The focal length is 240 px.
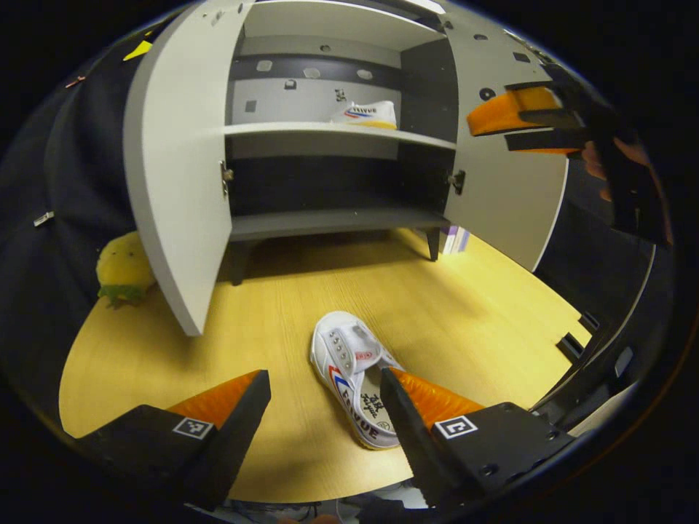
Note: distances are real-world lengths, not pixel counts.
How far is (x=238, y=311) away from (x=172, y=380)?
0.173 m

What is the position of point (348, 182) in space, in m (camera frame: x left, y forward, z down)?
(-0.001, 0.626, -0.257)

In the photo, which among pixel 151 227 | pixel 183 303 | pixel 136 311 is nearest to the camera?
pixel 151 227

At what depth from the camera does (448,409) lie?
8.4cm

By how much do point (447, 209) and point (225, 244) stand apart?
0.438 m

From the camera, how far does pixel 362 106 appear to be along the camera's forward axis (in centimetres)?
37.5

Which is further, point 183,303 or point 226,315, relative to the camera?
point 226,315

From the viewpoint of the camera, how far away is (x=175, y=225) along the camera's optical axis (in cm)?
13.2

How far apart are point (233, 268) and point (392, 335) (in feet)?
1.007

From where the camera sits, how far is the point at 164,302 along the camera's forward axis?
326 millimetres

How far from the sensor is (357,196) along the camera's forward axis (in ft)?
1.850

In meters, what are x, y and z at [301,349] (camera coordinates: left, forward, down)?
(0.065, 0.296, 0.139)

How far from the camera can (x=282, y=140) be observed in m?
0.509

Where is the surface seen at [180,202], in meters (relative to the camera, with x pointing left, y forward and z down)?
(0.128, 0.140, -0.053)

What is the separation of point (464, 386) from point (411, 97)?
0.763m

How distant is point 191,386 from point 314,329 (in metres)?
0.197

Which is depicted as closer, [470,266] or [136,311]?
[136,311]

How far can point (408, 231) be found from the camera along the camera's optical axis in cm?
69.8

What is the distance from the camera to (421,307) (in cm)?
40.0

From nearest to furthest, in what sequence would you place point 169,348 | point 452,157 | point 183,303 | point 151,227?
point 151,227 → point 183,303 → point 169,348 → point 452,157

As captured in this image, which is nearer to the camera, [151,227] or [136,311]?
[151,227]

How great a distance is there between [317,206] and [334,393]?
394 millimetres

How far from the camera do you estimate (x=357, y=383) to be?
218mm
